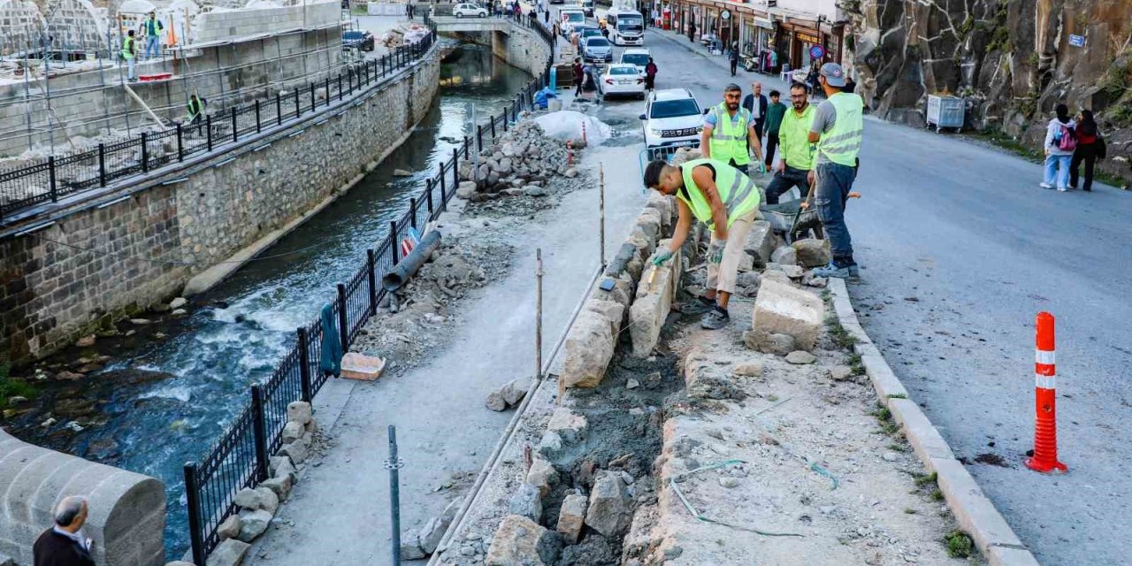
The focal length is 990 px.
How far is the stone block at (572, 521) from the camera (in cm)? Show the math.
Edge pixels: (578, 493), (567, 544)
Physical size ~ 33.7 cm
Size in the image = sqrt((578 - 567)**2 + (544 - 493)**2) = 52 px
Depth = focal length * physical size / size in the image = 990 * 33.7 / 52 = 641.6 cm
